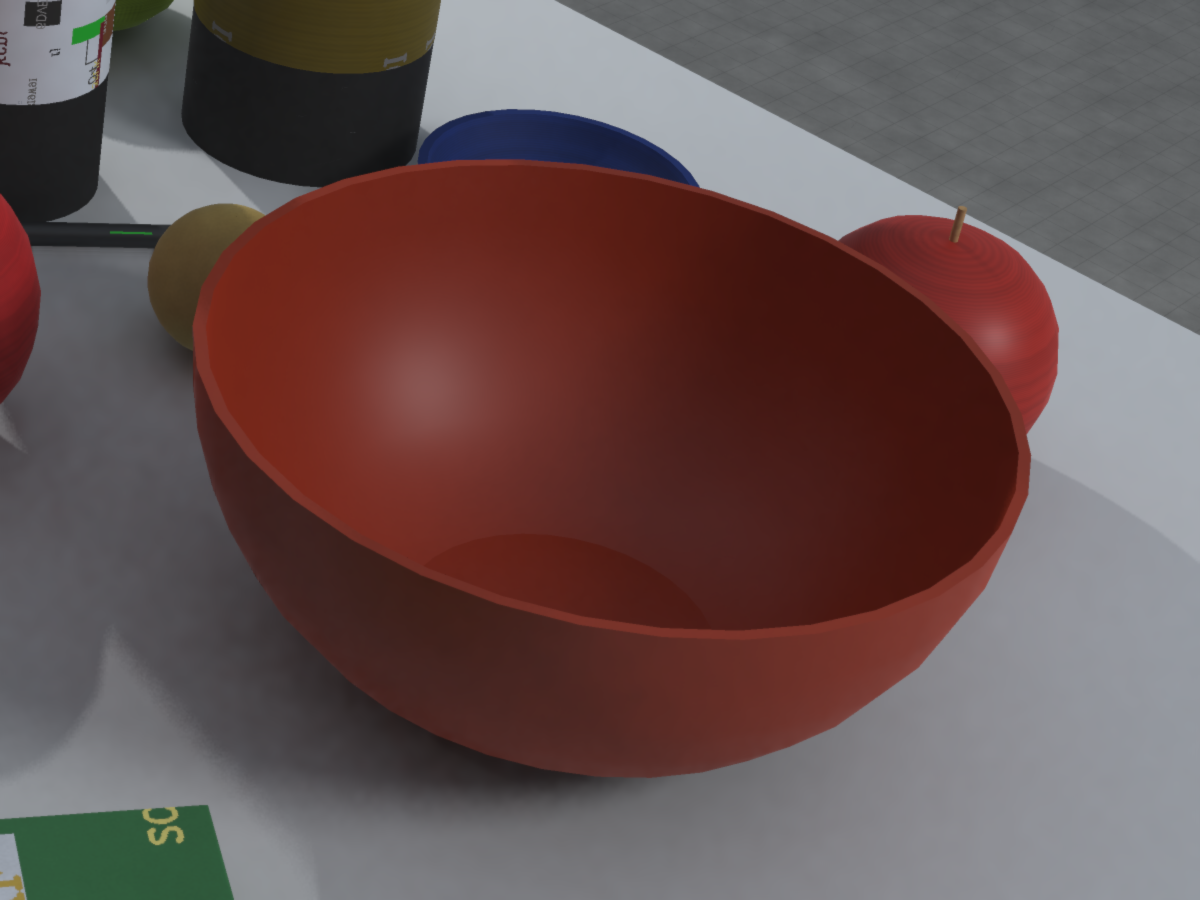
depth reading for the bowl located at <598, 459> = 74.4 centimetres.
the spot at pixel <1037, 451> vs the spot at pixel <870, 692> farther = The spot at pixel <1037, 451>.
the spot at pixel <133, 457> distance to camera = 73.1 centimetres.
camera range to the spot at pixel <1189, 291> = 231.6 centimetres.
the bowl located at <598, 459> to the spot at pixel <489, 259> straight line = 6.1 centimetres.
